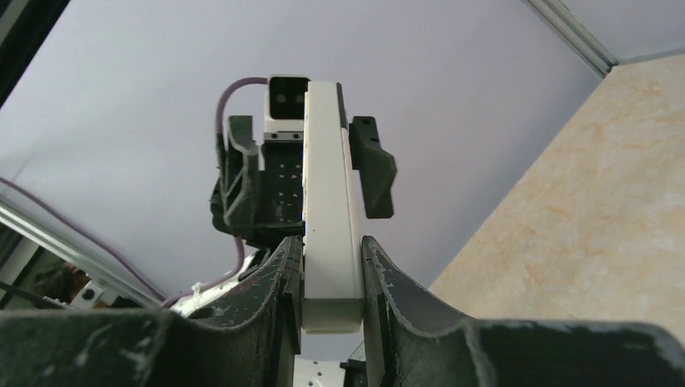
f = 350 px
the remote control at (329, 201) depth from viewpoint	14.9 centimeters
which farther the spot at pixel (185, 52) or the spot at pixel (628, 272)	the spot at pixel (185, 52)
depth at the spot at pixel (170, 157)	73.6 centimeters
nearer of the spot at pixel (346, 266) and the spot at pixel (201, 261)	the spot at pixel (346, 266)
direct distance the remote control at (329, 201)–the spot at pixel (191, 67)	68.2 centimeters
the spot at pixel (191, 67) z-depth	70.2 centimeters
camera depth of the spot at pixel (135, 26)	67.9 centimeters
